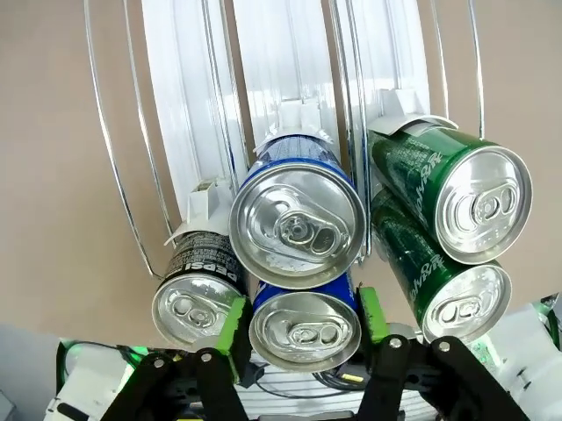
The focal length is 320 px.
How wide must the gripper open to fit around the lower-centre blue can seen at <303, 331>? 0.046 metres
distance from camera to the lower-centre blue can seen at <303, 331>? 0.127 metres
